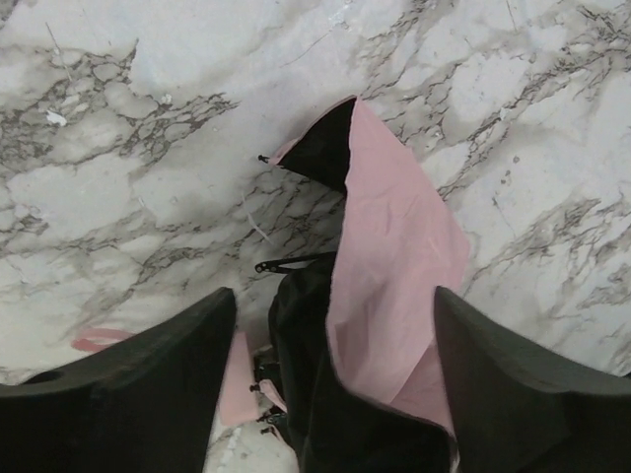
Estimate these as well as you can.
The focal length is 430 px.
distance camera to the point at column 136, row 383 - 8.2cm.
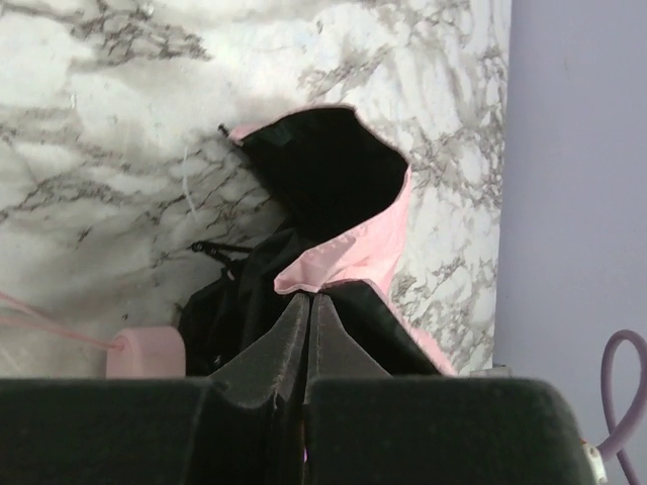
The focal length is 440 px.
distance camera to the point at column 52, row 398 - 3.4cm.
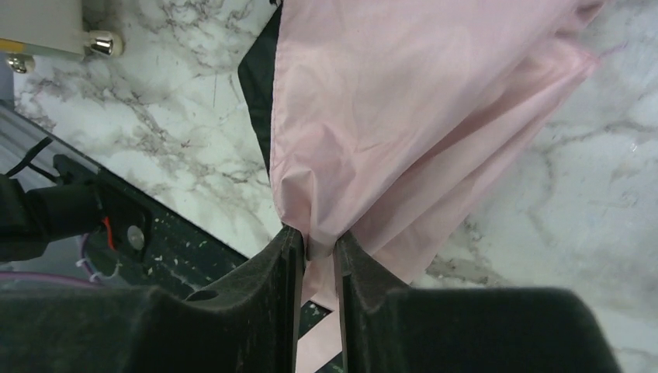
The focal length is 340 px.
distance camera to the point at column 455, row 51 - 14.9cm.
